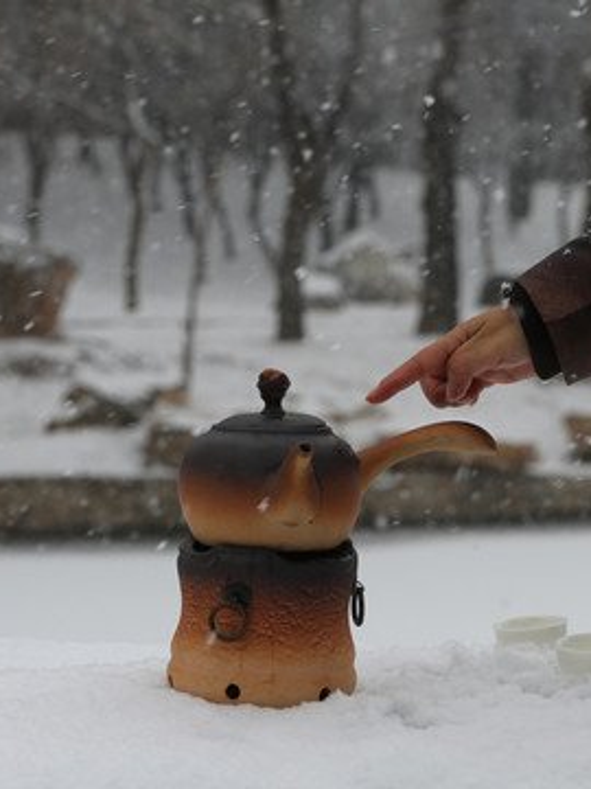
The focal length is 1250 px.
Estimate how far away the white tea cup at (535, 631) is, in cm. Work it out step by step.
Edge pixels: (494, 631), (567, 631)
Real size ≈ 11.0 cm
Apparent size = 567 − 494 = 73 px
Distance = focal length × real size / apparent size = 1250 × 11.0 / 73 = 188.4 cm
